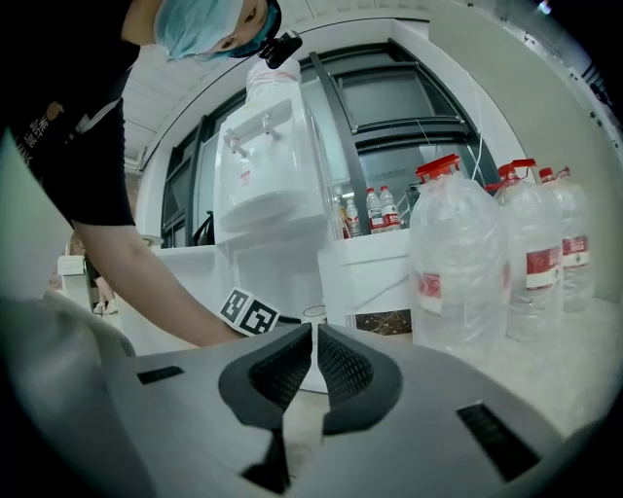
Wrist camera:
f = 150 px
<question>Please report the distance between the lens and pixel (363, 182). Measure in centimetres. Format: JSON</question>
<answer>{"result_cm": 81.8}</answer>
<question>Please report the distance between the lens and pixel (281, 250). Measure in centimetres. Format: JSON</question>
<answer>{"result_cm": 39.6}</answer>
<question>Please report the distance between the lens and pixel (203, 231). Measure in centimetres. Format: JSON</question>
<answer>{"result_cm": 101.1}</answer>
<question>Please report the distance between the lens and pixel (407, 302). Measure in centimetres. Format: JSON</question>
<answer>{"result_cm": 47.3}</answer>
